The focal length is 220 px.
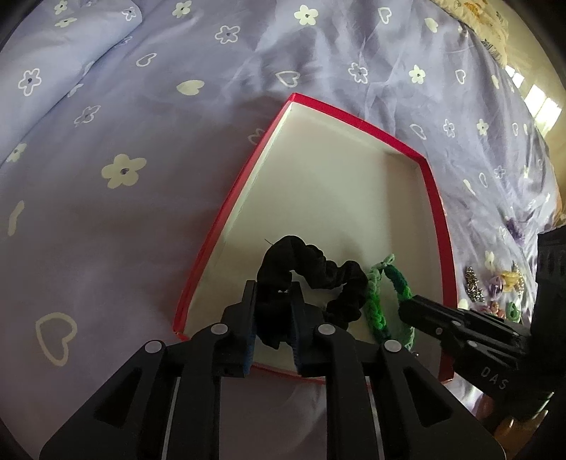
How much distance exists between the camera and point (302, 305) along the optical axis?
0.301 ft

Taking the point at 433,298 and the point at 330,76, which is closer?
the point at 433,298

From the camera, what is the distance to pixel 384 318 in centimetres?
13.6

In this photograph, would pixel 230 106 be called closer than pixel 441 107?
Yes

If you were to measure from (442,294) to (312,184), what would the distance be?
6.74 inches

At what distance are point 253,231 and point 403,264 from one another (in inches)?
5.58

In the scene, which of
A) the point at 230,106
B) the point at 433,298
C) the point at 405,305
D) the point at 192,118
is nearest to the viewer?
the point at 405,305

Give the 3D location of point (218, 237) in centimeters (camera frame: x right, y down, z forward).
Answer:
(-3.5, 0.3, 13.7)

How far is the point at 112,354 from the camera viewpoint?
9.1 centimetres

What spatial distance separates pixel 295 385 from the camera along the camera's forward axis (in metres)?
0.115

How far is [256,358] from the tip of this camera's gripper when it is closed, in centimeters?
4.5

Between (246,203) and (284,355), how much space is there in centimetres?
11.5

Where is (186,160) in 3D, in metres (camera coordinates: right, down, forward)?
(-0.077, -0.064, 0.177)

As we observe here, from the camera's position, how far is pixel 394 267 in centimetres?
15.8

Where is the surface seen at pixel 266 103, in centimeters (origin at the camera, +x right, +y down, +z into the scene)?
(-0.8, -16.6, 24.6)

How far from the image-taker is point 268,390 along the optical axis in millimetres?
109

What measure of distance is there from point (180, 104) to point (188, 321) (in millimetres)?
232

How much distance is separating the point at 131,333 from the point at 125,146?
17.2 centimetres

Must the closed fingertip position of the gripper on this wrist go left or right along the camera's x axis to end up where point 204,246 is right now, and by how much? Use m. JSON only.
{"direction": "left", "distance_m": 0.039}

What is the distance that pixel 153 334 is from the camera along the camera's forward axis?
0.355ft

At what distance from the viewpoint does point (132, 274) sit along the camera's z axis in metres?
0.122

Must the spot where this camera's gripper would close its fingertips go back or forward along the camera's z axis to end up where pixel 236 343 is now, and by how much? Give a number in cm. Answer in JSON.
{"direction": "back", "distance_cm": 5.8}

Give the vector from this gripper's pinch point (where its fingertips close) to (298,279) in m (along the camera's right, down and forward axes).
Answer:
(0.017, -0.005, 0.007)

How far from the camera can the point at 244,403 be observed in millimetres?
101

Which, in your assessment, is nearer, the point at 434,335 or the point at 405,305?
the point at 434,335

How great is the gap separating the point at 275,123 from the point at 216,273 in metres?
0.153

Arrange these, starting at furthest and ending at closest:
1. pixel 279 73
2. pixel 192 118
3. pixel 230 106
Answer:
pixel 279 73
pixel 230 106
pixel 192 118
